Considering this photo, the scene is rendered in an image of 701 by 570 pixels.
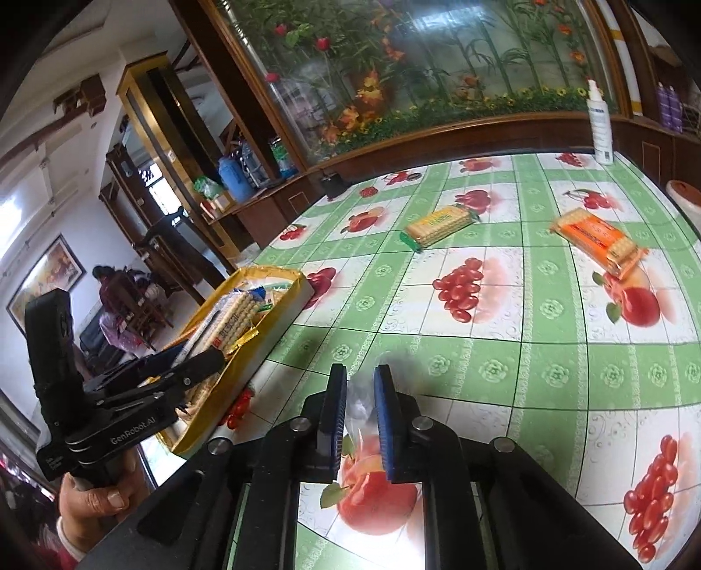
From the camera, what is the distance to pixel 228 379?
0.885ft

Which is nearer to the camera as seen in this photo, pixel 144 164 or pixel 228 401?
pixel 228 401

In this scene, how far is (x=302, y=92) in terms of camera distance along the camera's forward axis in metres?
1.12

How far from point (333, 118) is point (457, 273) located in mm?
1324

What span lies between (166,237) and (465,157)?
3.647ft

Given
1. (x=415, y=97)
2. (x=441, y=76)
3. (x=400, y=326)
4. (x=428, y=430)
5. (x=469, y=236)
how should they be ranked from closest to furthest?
(x=428, y=430) → (x=400, y=326) → (x=469, y=236) → (x=441, y=76) → (x=415, y=97)

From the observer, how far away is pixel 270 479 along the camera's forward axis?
0.06 metres

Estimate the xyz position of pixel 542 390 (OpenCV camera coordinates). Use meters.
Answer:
(0.133, 0.064, 0.153)

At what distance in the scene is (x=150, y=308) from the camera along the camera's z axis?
2502 millimetres

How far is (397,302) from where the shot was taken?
28.8cm

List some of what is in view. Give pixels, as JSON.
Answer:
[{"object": "bag", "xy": [364, 403]}]

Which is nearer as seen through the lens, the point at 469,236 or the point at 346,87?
the point at 469,236

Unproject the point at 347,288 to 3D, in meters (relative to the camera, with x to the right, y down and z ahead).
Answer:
(-0.013, -0.016, 0.347)

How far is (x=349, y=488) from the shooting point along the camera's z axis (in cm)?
16.3

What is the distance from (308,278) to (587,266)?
1.235 feet

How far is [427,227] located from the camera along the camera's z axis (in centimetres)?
33.6

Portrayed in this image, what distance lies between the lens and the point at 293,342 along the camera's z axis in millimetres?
313

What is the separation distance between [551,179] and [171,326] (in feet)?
11.60
